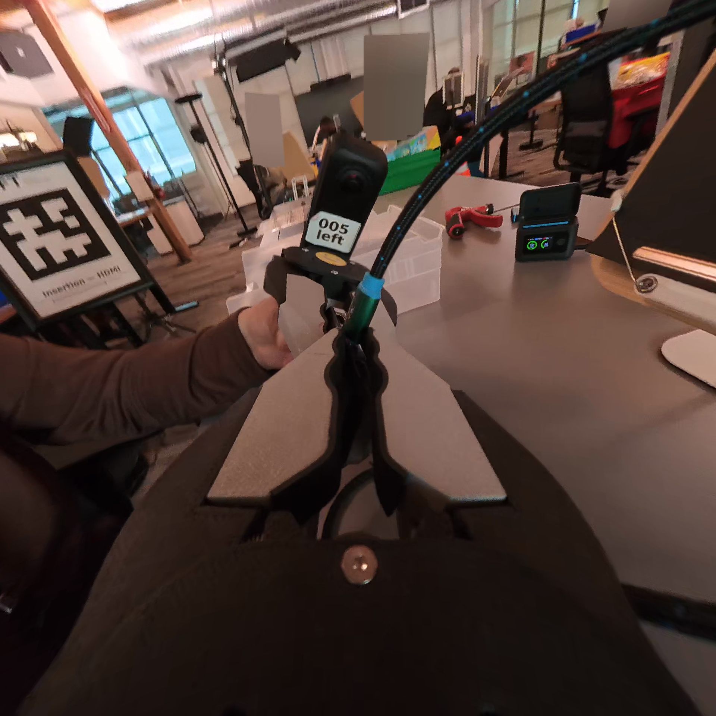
**Find the distance between the surface at (x=559, y=217) and the surface at (x=110, y=138). (Unit: meters) Number only.**
5.719

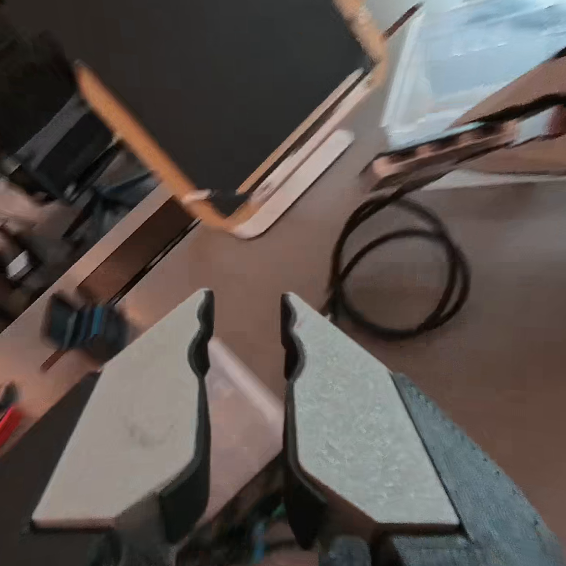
**Find the distance between the surface at (x=494, y=507) and the surface at (x=257, y=28). (Unit: meters) Number only.**
0.523

